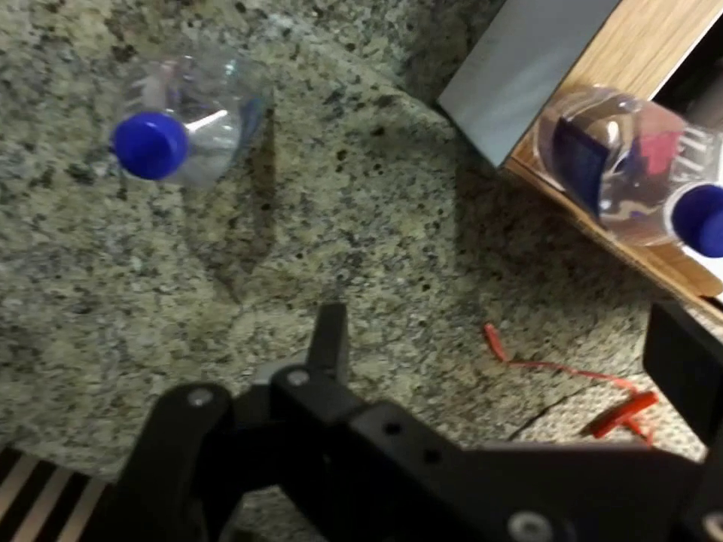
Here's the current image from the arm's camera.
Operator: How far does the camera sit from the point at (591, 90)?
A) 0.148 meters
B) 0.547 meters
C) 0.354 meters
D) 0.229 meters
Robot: C)
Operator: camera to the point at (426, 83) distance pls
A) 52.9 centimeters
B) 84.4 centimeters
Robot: A)
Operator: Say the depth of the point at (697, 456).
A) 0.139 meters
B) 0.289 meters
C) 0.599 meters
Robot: C)
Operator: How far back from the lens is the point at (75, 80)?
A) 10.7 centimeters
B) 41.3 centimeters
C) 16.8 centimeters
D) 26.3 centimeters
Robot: B)
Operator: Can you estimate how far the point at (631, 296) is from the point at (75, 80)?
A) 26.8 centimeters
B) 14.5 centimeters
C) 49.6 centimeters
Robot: C)
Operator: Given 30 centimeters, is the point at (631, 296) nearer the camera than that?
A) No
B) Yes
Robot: A)
